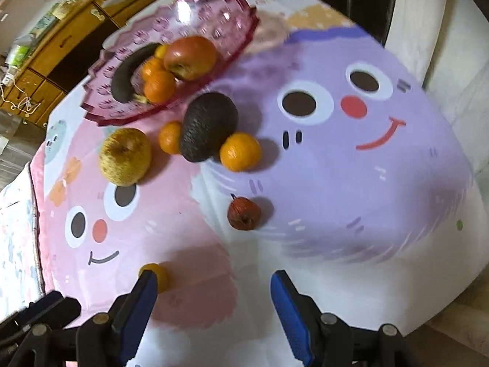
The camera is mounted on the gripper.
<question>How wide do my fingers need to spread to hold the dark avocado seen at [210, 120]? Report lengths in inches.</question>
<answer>2.0 in</answer>
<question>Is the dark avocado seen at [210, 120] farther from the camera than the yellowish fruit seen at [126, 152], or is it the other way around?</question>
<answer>the yellowish fruit</answer>
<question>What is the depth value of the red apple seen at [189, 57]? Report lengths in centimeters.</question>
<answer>22.0 cm</answer>
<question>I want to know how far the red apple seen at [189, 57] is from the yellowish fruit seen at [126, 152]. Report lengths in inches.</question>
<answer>5.4 in</answer>
